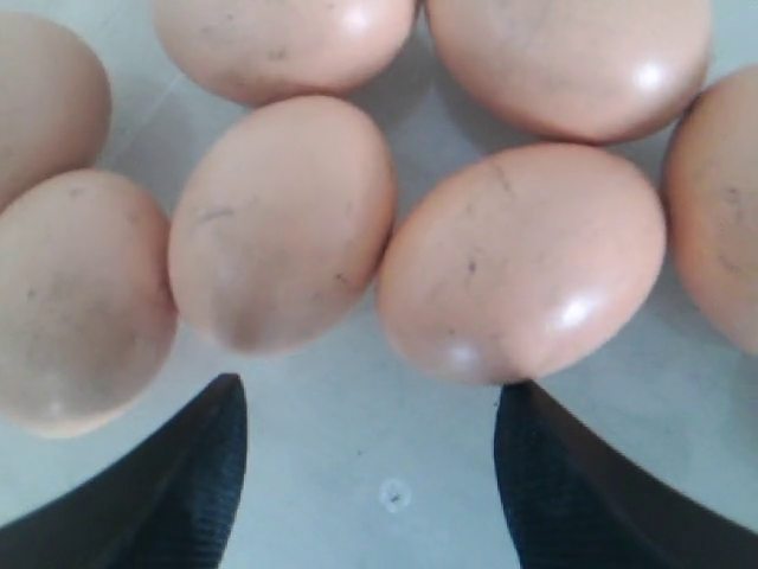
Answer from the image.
Exercise: find the lateral displacement from the fingertips to the speckled brown egg at (525, 261). Answer in cm.
2.5 cm to the right
